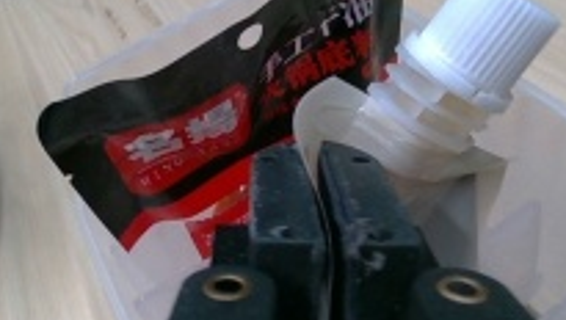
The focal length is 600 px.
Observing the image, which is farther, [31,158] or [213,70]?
[31,158]

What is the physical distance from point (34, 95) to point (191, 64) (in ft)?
0.95

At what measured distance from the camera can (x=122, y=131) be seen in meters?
0.16

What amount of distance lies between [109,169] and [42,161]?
0.702ft

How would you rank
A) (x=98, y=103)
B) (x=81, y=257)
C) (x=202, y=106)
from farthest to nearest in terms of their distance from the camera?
1. (x=81, y=257)
2. (x=202, y=106)
3. (x=98, y=103)

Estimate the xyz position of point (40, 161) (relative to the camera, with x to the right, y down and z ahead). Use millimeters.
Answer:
(-147, 1, 356)

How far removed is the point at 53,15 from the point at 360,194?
17.71 inches

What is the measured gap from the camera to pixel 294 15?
16.6 cm

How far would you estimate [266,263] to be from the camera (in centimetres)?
7.6

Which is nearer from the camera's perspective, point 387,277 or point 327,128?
point 387,277

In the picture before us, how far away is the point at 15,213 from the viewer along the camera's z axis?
33.0 cm

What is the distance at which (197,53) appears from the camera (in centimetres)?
15.3

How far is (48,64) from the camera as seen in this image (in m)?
0.42

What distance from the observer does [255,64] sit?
0.550 ft

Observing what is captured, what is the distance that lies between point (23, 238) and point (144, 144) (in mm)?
188

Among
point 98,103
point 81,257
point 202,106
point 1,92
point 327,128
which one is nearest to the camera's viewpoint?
point 327,128

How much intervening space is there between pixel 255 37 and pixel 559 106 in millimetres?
92

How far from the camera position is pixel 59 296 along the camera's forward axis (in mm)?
286

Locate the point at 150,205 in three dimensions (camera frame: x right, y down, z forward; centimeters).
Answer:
(-4.1, 1.4, 18.5)

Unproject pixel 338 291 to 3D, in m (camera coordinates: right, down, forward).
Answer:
(0.007, 0.017, 0.079)

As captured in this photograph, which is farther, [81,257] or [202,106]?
[81,257]

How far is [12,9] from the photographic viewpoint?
0.50 m

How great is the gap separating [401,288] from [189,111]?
102 mm
